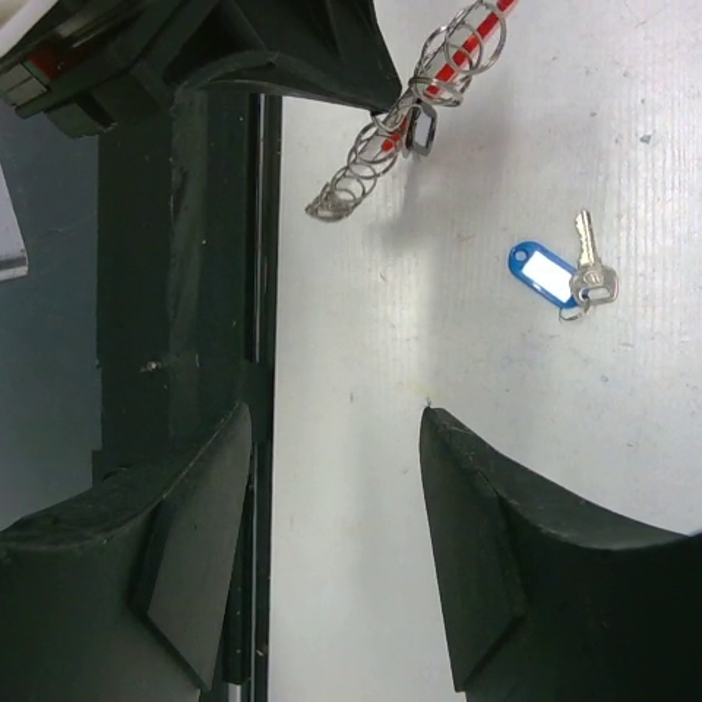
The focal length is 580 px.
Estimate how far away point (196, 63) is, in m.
0.14
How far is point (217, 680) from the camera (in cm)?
40.5
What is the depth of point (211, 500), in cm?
10.7
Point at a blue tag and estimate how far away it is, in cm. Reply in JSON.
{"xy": [534, 263], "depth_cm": 32.9}
